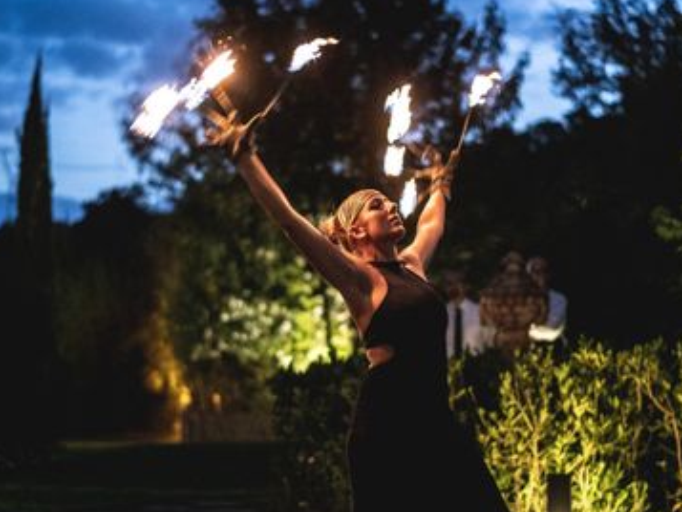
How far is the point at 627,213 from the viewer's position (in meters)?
32.0

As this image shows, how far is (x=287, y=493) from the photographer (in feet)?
43.2

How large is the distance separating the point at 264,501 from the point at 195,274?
17806mm

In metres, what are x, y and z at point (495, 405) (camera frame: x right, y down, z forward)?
(1.10, 1.06, 11.71)

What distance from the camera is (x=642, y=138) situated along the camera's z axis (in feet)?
111

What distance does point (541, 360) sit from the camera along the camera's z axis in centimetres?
1145

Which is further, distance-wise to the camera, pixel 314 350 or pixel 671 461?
pixel 314 350

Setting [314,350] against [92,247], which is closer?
[314,350]

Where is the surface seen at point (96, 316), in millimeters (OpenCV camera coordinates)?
(-5349, 1316, 36181)

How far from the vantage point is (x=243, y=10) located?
1227 inches

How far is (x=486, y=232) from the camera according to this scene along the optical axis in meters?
32.4

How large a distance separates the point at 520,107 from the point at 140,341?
10.0 m

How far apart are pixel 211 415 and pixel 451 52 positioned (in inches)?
325

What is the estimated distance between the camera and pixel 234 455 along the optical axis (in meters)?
24.1

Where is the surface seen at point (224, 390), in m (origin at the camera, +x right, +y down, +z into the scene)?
(-2.33, 2.69, 33.06)

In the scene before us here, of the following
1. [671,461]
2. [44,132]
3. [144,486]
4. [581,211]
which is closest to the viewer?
[671,461]

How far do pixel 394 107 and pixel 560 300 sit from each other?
8.47 metres

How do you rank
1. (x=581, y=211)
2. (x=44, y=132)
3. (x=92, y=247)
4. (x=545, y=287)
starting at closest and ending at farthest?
1. (x=545, y=287)
2. (x=581, y=211)
3. (x=44, y=132)
4. (x=92, y=247)

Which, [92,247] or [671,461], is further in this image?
[92,247]

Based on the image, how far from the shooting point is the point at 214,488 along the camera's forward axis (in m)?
17.5

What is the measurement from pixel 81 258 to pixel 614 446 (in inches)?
1439

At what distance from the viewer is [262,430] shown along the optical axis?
31354 millimetres

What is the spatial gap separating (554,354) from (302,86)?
709 inches
